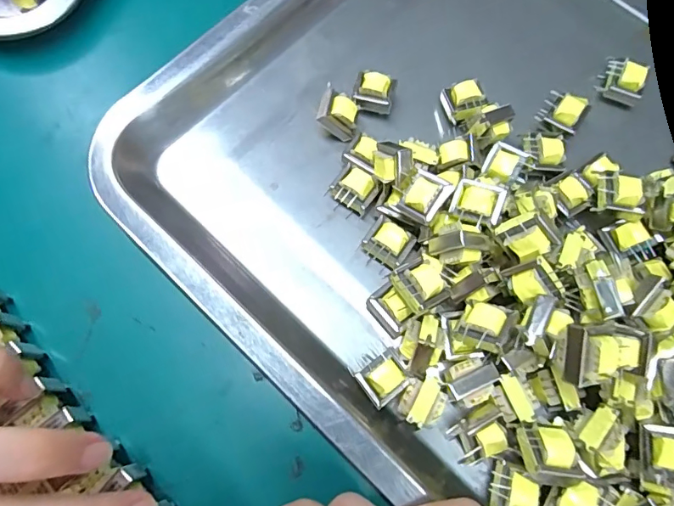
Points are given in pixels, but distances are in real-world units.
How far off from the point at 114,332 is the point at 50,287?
0.124 feet

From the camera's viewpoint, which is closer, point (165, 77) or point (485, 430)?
point (485, 430)

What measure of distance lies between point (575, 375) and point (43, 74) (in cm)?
28.4

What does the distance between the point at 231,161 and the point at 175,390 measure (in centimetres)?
10.9

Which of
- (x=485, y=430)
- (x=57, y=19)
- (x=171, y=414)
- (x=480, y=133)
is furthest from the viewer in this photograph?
(x=57, y=19)

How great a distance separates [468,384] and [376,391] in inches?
1.39

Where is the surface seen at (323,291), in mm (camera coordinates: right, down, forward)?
(-6, 17, 217)

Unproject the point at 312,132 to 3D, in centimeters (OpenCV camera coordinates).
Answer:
(-1.2, -6.1, 24.1)

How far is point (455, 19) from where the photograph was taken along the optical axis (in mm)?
266

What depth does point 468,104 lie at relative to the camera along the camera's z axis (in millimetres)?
232

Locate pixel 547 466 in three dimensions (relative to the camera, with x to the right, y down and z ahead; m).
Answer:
(0.070, 0.071, 0.161)

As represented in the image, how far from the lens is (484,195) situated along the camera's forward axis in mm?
195

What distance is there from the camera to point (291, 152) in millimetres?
236

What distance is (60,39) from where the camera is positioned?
0.827 ft

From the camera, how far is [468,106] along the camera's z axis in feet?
0.76

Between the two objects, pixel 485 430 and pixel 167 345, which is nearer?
pixel 485 430

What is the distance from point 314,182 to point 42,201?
131 mm

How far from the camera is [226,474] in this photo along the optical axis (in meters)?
0.19

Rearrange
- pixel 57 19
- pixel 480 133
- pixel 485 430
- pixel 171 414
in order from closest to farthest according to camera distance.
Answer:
pixel 485 430 < pixel 171 414 < pixel 480 133 < pixel 57 19

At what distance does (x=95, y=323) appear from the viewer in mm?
212

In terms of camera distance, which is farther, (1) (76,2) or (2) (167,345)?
(1) (76,2)

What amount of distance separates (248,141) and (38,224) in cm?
10.7

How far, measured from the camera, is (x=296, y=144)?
23.8cm
